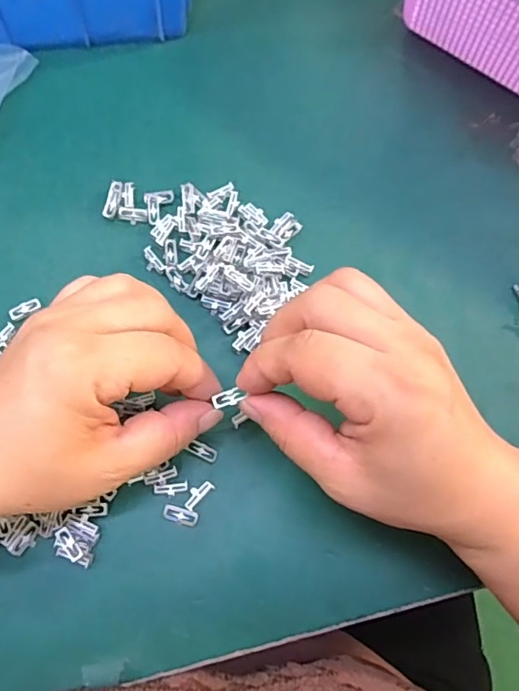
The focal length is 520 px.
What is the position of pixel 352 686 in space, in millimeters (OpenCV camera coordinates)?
(39, 144, 211)

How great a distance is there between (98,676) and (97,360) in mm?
147

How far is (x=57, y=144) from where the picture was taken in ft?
1.027

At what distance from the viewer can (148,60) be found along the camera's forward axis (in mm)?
340

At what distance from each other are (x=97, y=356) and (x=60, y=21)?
25.3cm

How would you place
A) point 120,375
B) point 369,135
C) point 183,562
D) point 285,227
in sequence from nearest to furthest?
point 120,375
point 183,562
point 285,227
point 369,135

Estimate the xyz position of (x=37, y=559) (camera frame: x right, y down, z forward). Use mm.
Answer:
(-104, 100, 229)

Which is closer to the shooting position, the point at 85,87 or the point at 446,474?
the point at 446,474

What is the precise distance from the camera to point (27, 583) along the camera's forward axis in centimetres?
22.7

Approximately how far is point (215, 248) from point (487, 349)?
15.8 centimetres

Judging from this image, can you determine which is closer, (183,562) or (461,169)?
(183,562)

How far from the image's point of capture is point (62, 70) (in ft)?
1.091

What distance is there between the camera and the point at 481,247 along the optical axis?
0.311 metres

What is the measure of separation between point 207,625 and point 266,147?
0.266 m

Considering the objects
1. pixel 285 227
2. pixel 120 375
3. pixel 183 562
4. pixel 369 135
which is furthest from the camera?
pixel 369 135

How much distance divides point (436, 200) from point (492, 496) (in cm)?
19.0

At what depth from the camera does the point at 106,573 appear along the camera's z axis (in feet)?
0.757

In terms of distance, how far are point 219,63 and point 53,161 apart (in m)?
0.123

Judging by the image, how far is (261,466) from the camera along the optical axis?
10.02 inches

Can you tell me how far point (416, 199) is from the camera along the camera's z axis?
0.318 m

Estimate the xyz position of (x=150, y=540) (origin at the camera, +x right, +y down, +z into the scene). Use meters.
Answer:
(-0.052, 0.093, 0.237)

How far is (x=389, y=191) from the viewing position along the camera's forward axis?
1.044ft

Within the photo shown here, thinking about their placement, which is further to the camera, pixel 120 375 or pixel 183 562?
pixel 183 562
